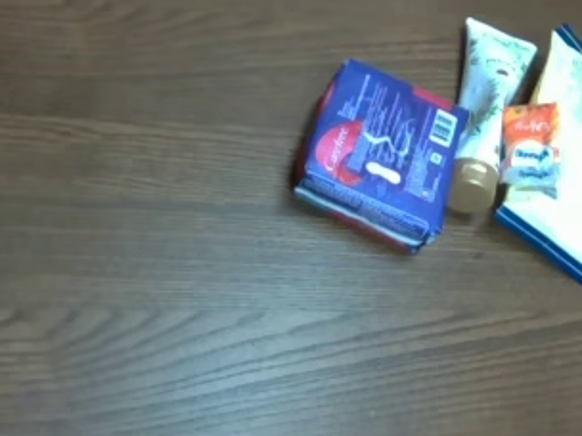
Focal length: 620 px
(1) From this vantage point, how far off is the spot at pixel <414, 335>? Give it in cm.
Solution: 51.5 centimeters
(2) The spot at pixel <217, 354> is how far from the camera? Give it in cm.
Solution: 48.0 centimeters
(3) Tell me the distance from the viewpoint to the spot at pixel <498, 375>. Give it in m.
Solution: 0.516 meters
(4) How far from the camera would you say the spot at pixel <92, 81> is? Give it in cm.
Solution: 54.1 centimeters
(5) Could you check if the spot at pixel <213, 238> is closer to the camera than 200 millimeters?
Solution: nope
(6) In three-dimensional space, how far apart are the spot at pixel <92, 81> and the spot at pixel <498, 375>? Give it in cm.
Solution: 42.7 centimeters
